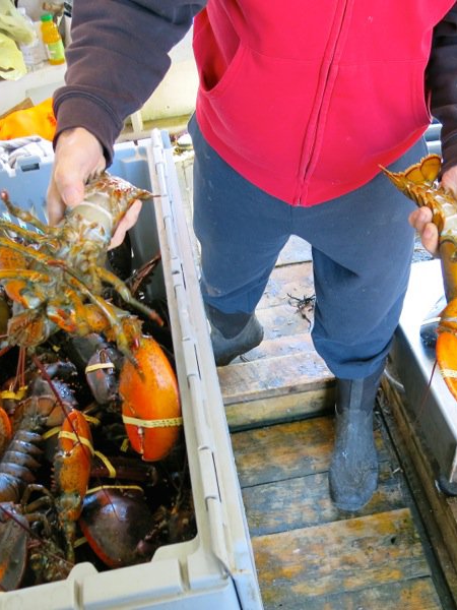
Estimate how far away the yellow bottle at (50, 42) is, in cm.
305.1
